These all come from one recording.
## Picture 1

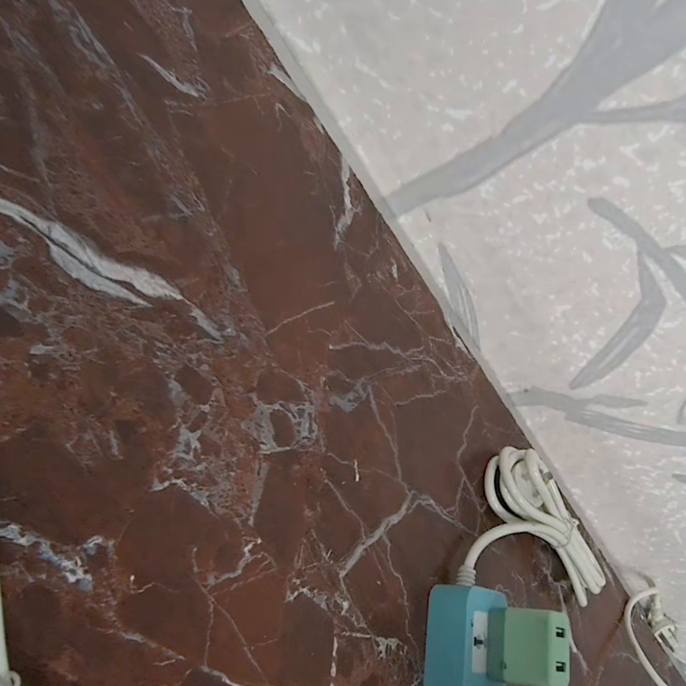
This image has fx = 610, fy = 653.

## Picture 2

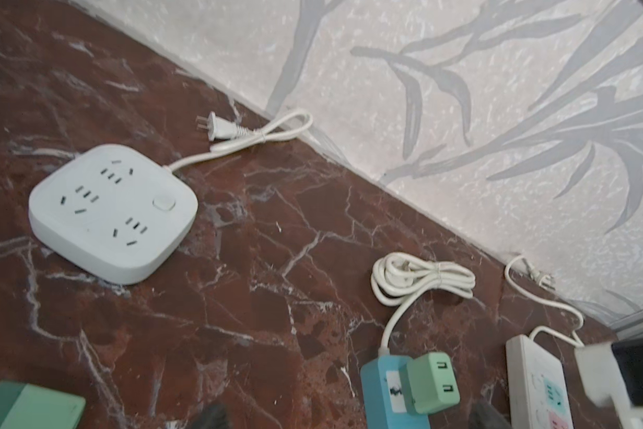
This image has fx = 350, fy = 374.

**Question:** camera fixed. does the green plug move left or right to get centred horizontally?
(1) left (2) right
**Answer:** (1) left

